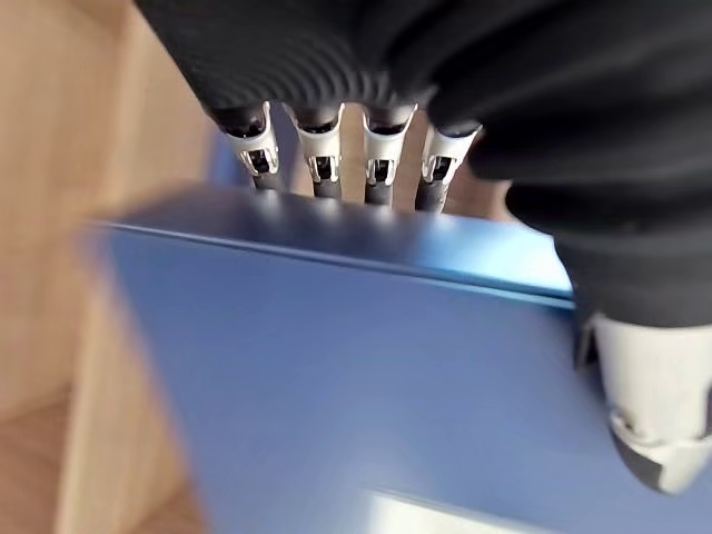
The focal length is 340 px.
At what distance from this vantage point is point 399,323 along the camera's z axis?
0.309 feet

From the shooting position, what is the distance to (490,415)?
105mm

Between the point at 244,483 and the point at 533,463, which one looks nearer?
the point at 533,463

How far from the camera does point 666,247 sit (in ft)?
0.159

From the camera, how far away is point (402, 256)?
0.299 ft

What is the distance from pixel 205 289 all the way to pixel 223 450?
8.7 cm

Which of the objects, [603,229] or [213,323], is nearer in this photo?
[603,229]

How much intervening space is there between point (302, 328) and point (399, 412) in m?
0.044

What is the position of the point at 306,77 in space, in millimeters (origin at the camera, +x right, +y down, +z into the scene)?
(-14, -45, 76)

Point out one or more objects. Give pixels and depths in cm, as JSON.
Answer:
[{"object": "folder", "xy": [333, 367], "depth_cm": 10.8}]

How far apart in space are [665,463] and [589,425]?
22 millimetres

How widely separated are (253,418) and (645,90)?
145mm

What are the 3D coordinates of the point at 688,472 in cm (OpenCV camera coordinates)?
(7.5, 4.6, 7.7)

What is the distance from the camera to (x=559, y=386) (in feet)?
0.303

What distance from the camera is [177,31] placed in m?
0.062

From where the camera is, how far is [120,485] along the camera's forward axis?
17.14 inches

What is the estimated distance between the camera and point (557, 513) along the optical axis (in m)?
0.121
